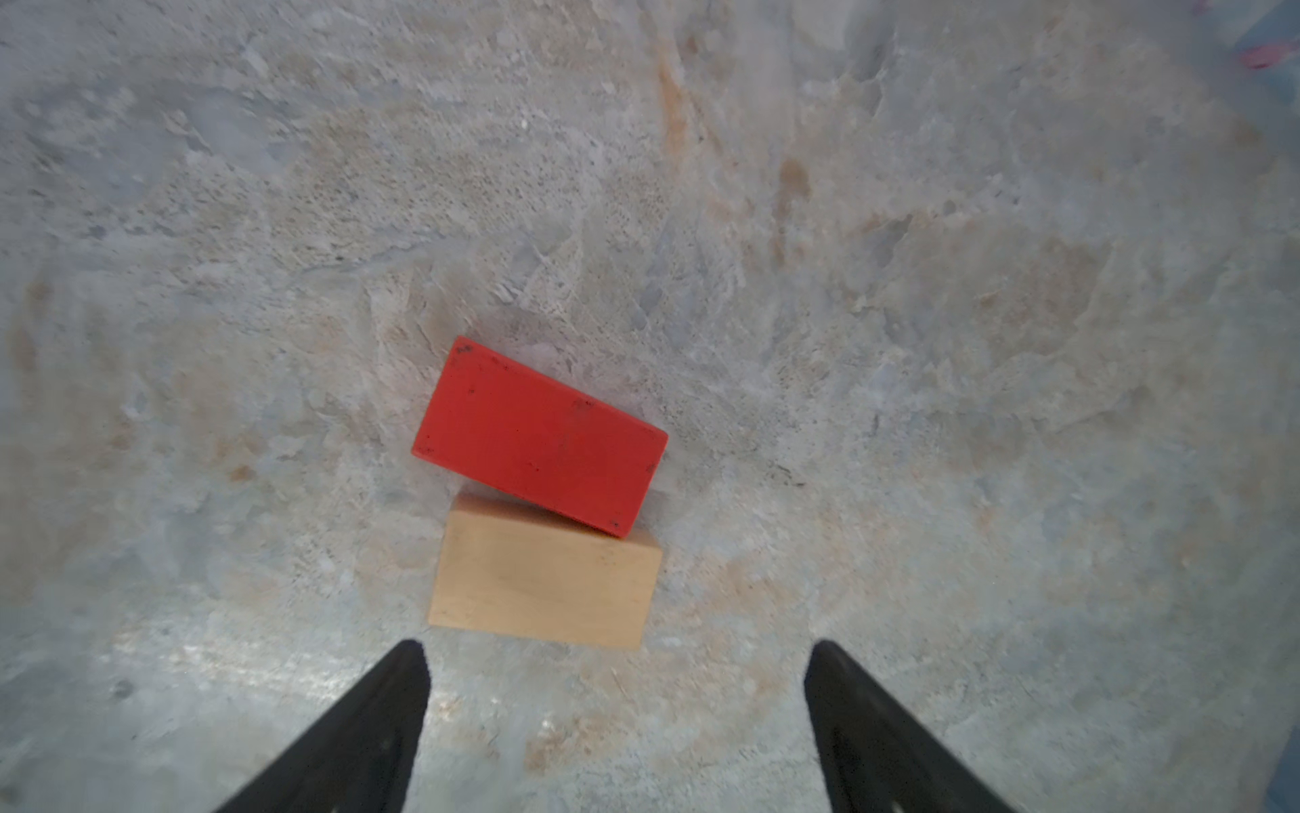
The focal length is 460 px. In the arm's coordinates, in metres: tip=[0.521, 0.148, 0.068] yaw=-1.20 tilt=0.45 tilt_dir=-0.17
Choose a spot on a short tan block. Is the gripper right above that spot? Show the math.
Short tan block: pixel (535, 577)
Where the gripper would land: (595, 589)
Offset right in the image ~ -0.017 m
Offset up in the image ~ 0.004 m
Image right, in the arm's axes = (cos(yaw), sin(yaw)) = (cos(-1.20), sin(-1.20)) = (0.362, -0.932)
Image up, in the arm's axes = (-sin(yaw), cos(yaw)) = (0.932, 0.362)
Move = offset right * image right + offset up * image up = -0.017 * (0.362, -0.932) + 0.004 * (0.932, 0.362) = (-0.002, 0.017) m
Goal = tip + move = (0.521, 0.148) + (-0.002, 0.017) = (0.519, 0.165) m
Distance to move = sqrt((-0.002)**2 + 0.017**2) = 0.017 m
Lined up (within 0.02 m)? 0.017 < 0.02, so yes
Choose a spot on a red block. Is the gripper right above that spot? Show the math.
Red block: pixel (512, 427)
Where the gripper would land: (595, 589)
Offset right in the image ~ -0.023 m
Offset up in the image ~ 0.043 m
Image right, in the arm's axes = (cos(yaw), sin(yaw)) = (cos(-1.20), sin(-1.20)) = (0.362, -0.932)
Image up, in the arm's axes = (-sin(yaw), cos(yaw)) = (0.932, 0.362)
Move = offset right * image right + offset up * image up = -0.023 * (0.362, -0.932) + 0.043 * (0.932, 0.362) = (0.032, 0.037) m
Goal = tip + move = (0.521, 0.148) + (0.032, 0.037) = (0.553, 0.185) m
Distance to move = sqrt(0.032**2 + 0.037**2) = 0.049 m
Lined up (within 0.02 m)? 0.049 >= 0.02, so no
